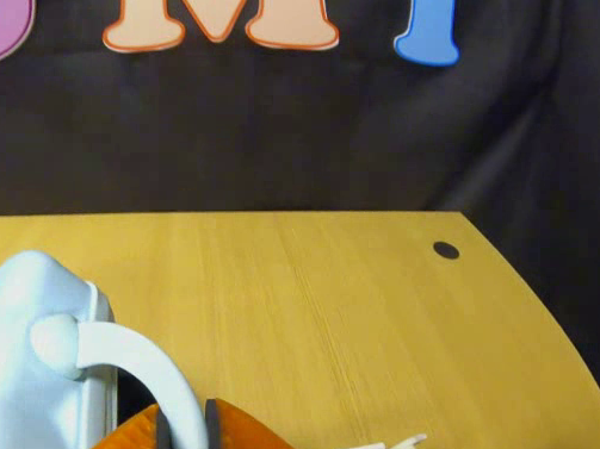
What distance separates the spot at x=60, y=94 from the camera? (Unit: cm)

It's roughly 47 cm from the lens.

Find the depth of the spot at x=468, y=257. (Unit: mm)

I'd say 656 mm.

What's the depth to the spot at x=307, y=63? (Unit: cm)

Around 58 cm.

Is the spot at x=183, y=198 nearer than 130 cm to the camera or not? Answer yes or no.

Yes

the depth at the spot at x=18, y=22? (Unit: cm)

37 cm.

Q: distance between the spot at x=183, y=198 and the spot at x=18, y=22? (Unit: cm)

Approximately 45 cm.

